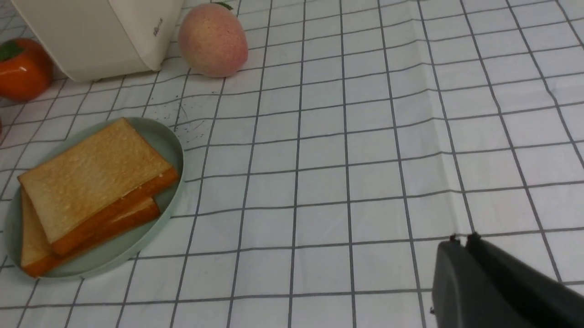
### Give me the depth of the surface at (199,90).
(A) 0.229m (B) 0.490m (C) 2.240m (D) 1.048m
(B) 0.490m

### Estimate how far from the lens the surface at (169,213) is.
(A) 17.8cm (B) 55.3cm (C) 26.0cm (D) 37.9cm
(D) 37.9cm

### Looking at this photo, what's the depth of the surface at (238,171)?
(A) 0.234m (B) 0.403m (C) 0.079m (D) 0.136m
(B) 0.403m

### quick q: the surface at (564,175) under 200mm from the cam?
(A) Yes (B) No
(B) No

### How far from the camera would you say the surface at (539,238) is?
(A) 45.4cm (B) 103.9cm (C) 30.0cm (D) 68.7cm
(C) 30.0cm

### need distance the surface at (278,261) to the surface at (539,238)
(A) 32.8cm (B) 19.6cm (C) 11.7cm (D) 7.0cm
(B) 19.6cm

